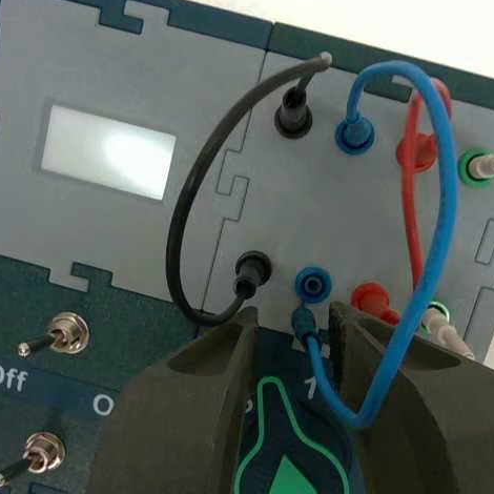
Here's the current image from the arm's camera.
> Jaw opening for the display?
25 mm
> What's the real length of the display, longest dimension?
49 mm
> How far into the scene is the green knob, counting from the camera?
156 mm
